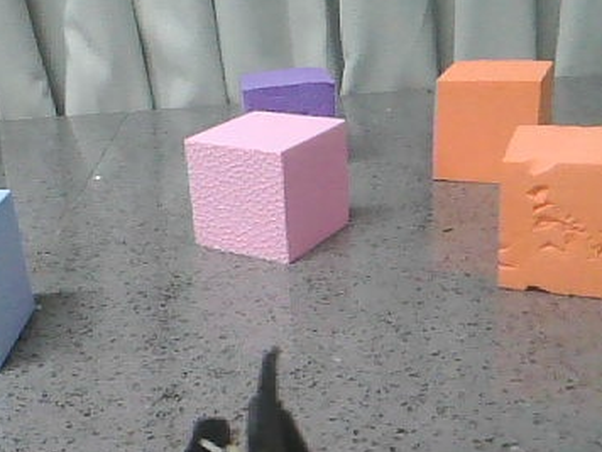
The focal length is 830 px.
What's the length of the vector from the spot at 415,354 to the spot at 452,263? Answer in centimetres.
8.9 centimetres
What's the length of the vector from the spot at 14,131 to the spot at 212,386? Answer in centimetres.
47.4 centimetres
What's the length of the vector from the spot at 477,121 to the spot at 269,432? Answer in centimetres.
42.2 centimetres
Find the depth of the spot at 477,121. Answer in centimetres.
50.3 centimetres
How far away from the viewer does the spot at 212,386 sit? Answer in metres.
0.314 metres
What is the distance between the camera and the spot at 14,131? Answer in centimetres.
71.1 centimetres
